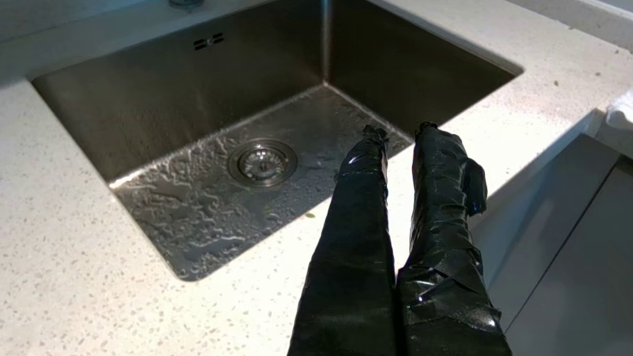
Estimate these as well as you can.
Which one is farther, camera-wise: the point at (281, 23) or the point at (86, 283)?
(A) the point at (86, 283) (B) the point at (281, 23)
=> (B) the point at (281, 23)
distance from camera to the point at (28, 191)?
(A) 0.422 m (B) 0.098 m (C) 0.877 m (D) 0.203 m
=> (A) 0.422 m
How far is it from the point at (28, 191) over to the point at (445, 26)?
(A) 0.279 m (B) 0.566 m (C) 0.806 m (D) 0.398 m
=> (B) 0.566 m
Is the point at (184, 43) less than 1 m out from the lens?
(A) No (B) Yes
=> (B) Yes
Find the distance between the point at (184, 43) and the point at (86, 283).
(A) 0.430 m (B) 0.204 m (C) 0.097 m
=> (A) 0.430 m
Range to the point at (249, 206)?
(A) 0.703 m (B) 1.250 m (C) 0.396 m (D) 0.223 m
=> (A) 0.703 m
